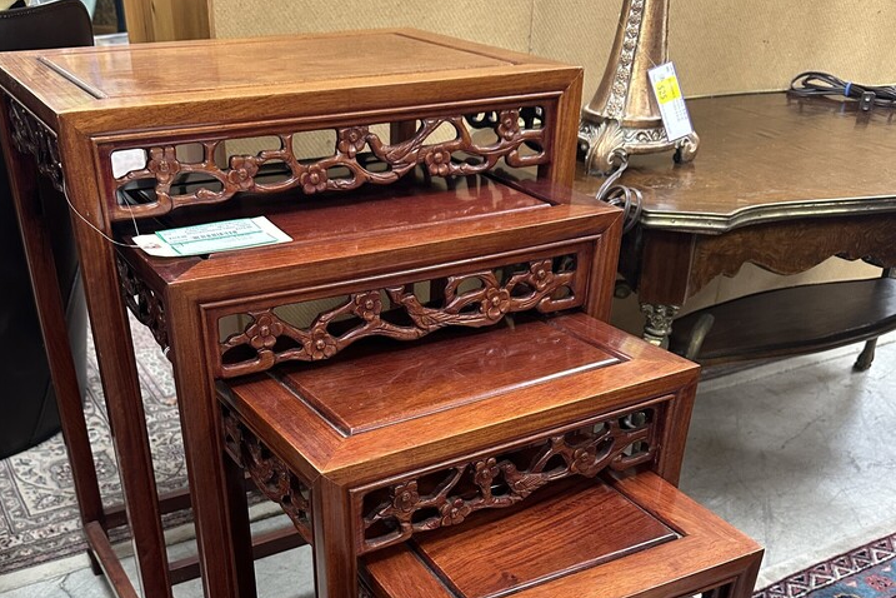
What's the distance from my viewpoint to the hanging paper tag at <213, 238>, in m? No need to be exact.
1.15 m

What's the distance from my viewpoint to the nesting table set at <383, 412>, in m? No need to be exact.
1.10 m

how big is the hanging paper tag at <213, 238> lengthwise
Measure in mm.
126 mm

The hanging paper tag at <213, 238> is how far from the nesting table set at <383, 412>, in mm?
205 mm

